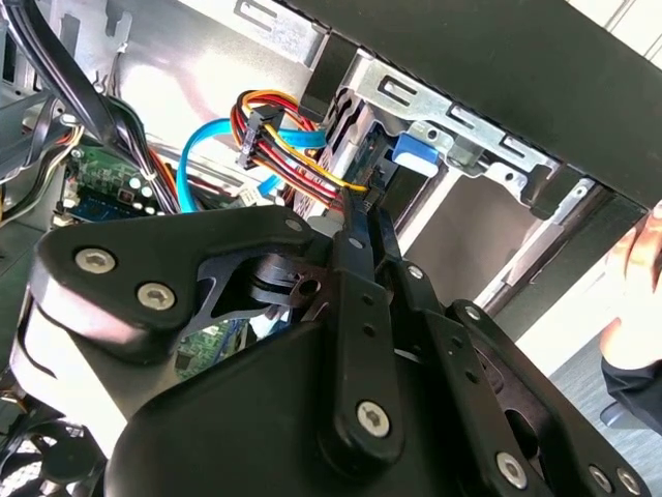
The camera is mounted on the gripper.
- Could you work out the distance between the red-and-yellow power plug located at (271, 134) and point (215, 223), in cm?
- Approximately 6.4 cm
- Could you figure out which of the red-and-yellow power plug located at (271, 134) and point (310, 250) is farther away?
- The red-and-yellow power plug located at (271, 134)
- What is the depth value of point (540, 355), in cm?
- Approximately 44.6 cm
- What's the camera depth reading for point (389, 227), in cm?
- Approximately 14.8 cm
